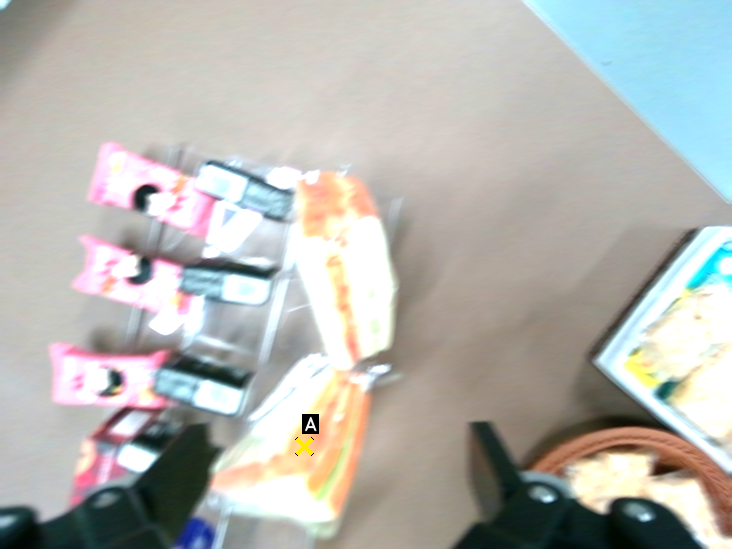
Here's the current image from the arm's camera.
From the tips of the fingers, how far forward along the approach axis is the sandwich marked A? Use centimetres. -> 11.2cm
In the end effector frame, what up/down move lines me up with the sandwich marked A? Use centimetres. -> Down 6.9cm
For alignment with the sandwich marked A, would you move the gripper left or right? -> Left
